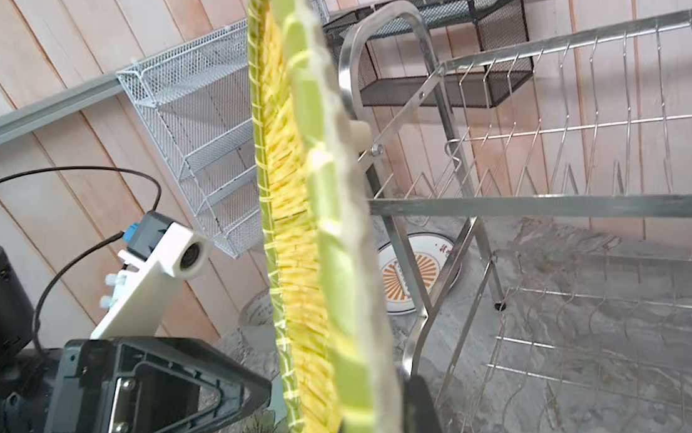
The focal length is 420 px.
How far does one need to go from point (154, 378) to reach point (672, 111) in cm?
61.0

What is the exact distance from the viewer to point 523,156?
688 millimetres

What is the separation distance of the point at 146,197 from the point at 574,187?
70.1 centimetres

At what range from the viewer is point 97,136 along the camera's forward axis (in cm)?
67.3

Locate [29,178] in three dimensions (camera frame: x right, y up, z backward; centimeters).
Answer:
(-44.6, 5.6, -63.9)

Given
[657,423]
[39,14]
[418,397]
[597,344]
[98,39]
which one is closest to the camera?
[418,397]

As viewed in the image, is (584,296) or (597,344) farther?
(584,296)

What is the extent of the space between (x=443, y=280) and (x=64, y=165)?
57.4 cm

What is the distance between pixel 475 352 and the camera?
55.1 centimetres

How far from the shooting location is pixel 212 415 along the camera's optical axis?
27.4cm

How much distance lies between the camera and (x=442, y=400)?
51.8cm

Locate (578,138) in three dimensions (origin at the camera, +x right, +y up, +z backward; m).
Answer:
(0.354, 0.112, -0.598)

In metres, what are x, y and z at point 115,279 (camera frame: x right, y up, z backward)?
(-0.163, -0.039, -0.324)

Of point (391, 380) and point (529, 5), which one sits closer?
point (391, 380)

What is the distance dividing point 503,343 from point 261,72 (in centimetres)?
49.4

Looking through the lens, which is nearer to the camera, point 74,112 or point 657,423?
point 657,423

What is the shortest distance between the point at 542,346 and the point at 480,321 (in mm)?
91

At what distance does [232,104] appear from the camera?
28.05 inches

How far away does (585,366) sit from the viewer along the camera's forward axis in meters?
0.477

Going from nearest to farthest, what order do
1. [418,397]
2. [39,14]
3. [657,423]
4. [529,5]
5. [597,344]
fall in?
[418,397] < [657,423] < [597,344] < [529,5] < [39,14]

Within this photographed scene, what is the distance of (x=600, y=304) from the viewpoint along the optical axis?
527 millimetres

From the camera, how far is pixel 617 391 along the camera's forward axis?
0.443m

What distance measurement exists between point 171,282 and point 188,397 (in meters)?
0.074
